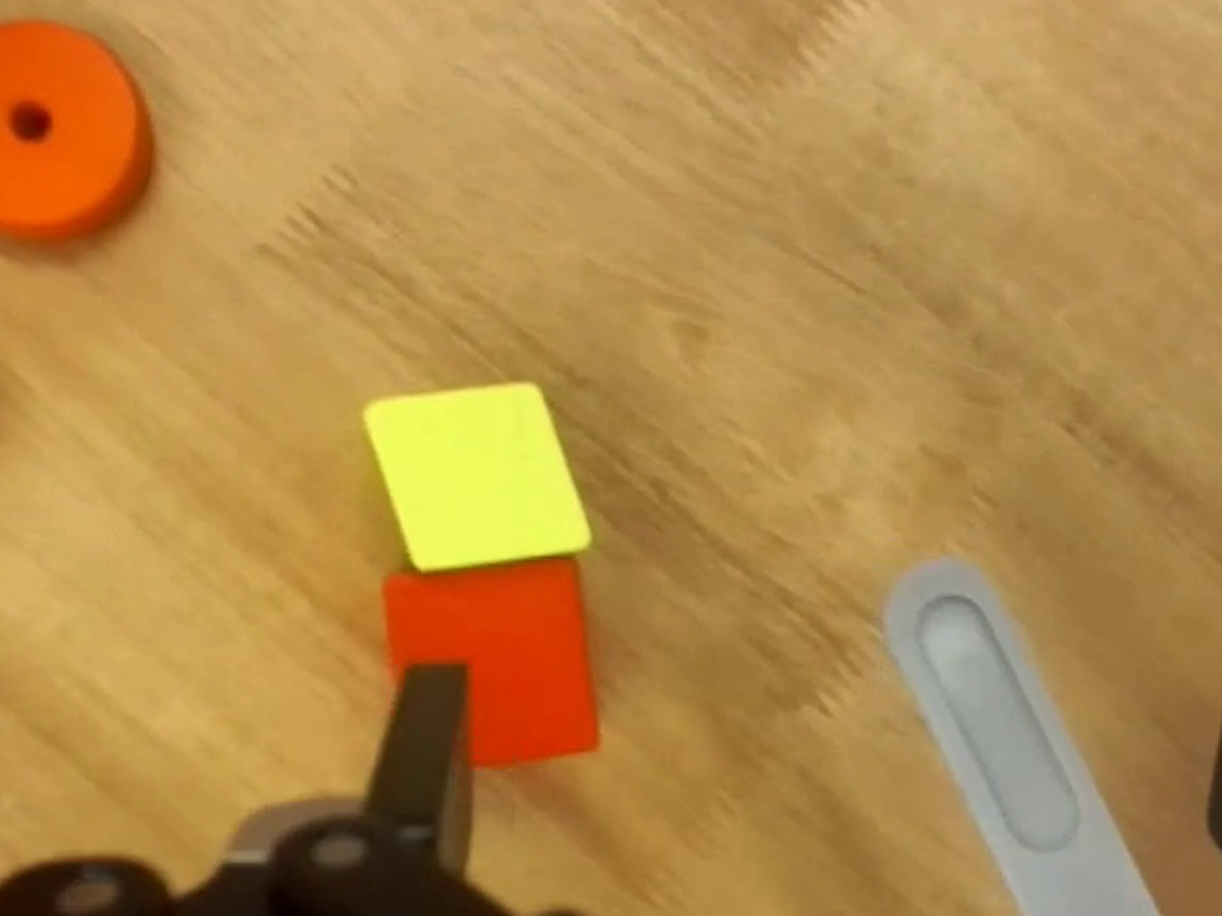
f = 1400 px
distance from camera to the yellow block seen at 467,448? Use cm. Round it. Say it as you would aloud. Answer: Twenty-two centimetres
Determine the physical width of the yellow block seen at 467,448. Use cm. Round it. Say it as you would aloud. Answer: Three centimetres
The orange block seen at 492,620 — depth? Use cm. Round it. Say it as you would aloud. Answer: Twenty-three centimetres
